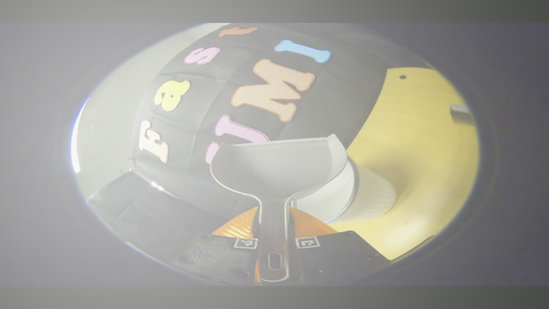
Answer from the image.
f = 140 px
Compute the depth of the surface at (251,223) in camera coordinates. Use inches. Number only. 3.8
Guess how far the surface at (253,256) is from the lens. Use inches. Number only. 2.1
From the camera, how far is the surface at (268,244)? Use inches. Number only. 3.3
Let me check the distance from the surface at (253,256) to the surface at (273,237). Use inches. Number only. 1.6
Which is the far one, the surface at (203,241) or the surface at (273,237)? surface at (273,237)
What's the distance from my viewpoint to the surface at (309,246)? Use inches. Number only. 2.4
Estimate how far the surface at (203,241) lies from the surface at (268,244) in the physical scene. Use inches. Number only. 1.9
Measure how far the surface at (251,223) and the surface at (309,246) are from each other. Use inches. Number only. 2.0
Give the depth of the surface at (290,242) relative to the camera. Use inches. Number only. 2.8
